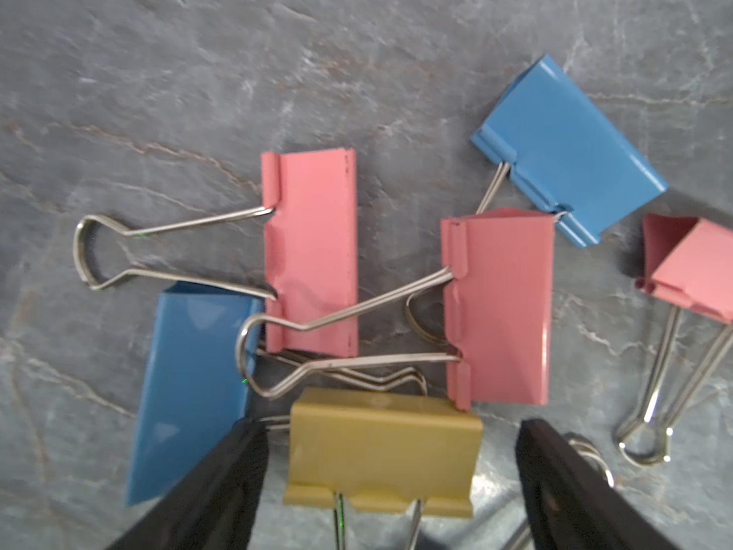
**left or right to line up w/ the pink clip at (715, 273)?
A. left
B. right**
B. right

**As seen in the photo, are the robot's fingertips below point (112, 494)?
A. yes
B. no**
B. no

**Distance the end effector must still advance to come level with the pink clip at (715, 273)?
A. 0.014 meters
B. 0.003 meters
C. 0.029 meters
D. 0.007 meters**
C. 0.029 meters

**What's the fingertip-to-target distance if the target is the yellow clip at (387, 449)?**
0.004 meters

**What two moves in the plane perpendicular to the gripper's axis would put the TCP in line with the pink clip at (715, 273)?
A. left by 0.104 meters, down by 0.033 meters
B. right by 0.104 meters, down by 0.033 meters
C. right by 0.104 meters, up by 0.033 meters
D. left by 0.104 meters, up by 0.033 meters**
C. right by 0.104 meters, up by 0.033 meters

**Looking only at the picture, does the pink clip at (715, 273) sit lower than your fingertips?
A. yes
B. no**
B. no

